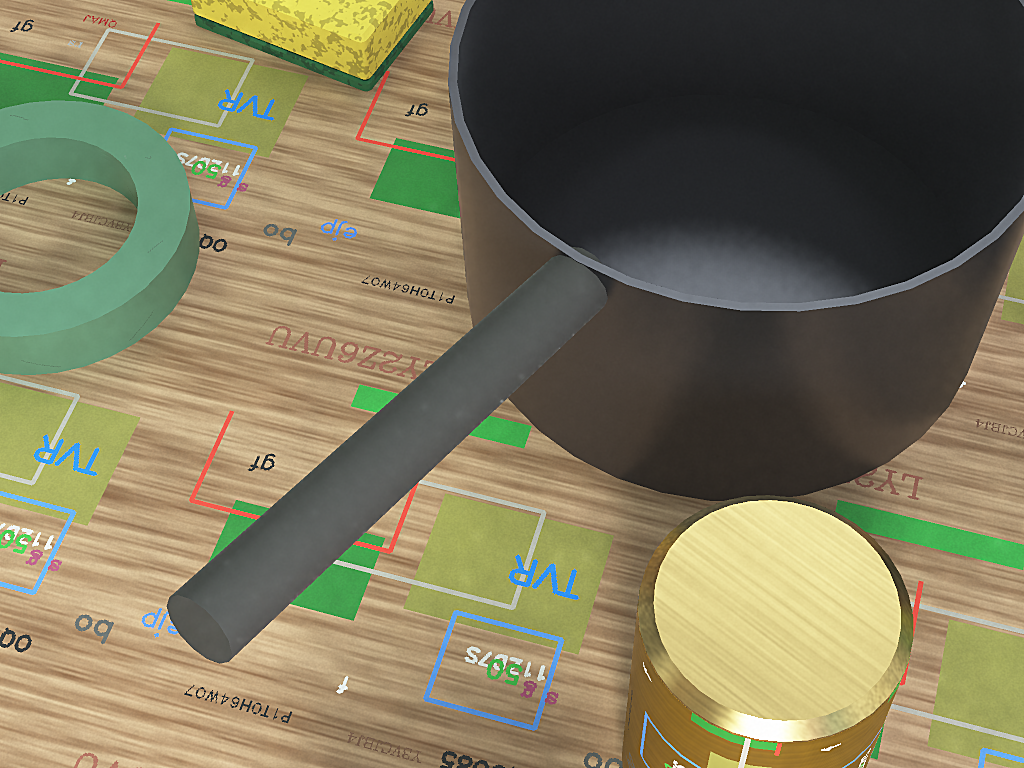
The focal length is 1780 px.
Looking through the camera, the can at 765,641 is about 470 millimetres away.
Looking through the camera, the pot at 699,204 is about 693 millimetres away.
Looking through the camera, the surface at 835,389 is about 566 millimetres away.
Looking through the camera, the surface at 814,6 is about 678 millimetres away.
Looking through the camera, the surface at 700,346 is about 545 millimetres away.
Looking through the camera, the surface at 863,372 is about 563 millimetres away.
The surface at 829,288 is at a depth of 669 millimetres.
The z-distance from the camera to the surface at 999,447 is 633 millimetres.
